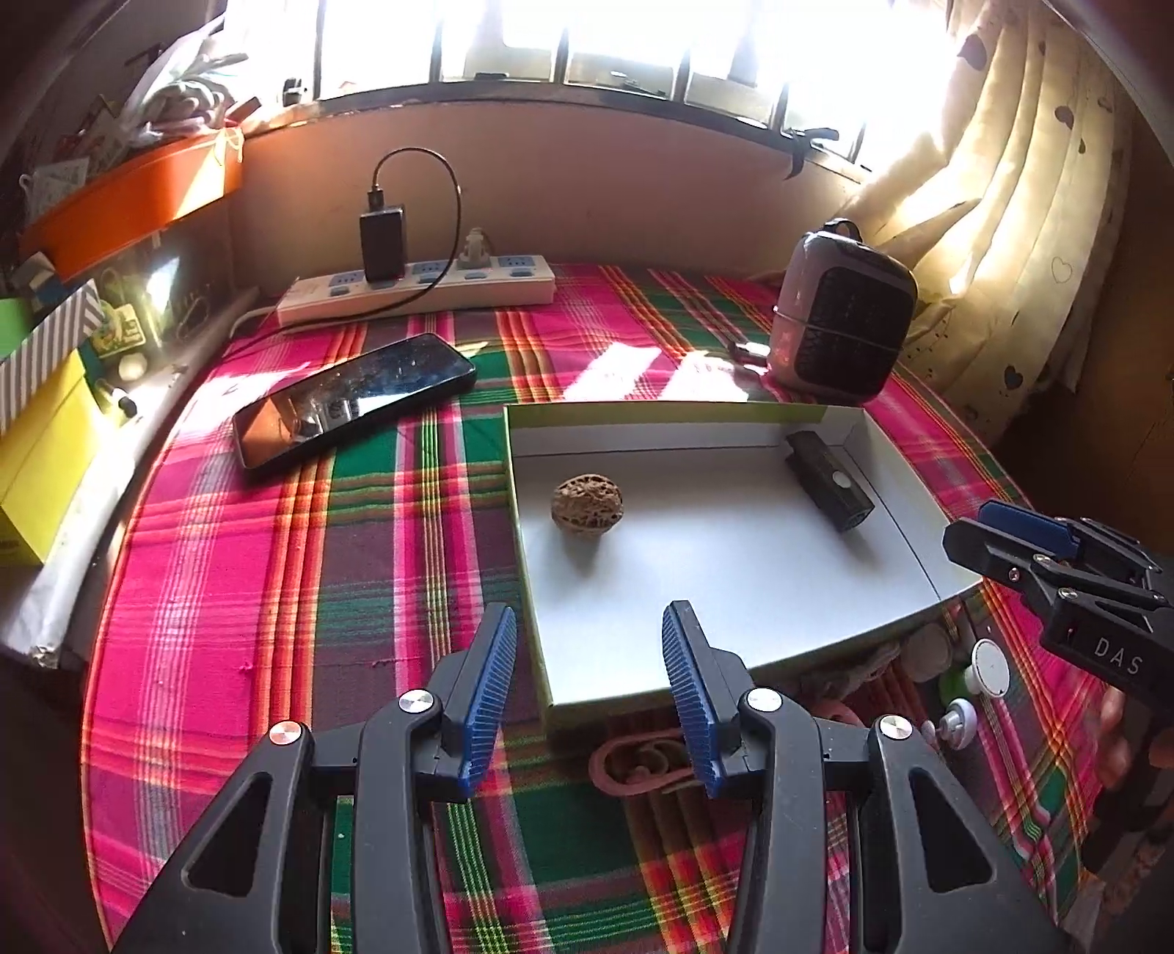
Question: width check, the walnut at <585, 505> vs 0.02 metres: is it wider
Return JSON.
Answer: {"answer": true}

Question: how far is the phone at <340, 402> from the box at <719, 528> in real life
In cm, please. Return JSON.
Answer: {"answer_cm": 22.9}

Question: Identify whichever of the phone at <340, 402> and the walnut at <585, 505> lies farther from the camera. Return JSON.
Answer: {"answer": "phone"}

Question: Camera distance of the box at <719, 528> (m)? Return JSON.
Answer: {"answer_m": 0.223}

